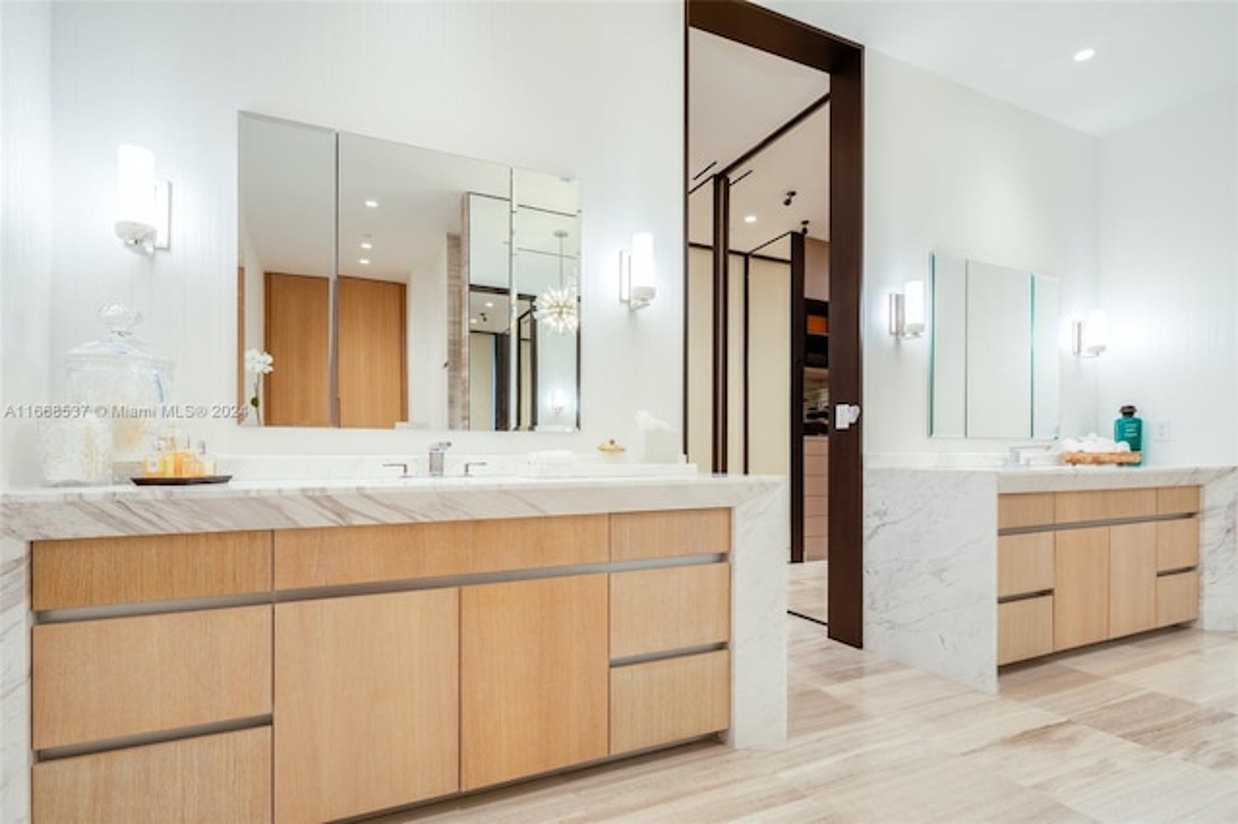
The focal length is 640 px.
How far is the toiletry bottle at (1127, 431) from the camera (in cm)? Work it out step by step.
Edge pixels: (1131, 404), (1131, 465)
Actual size ≈ 36.3 cm
Size in the image = 465 − 404 = 61 px
Distance from the camera = focal length × actual size / size in the image = 640 × 36.3 / 61 = 380.9 cm
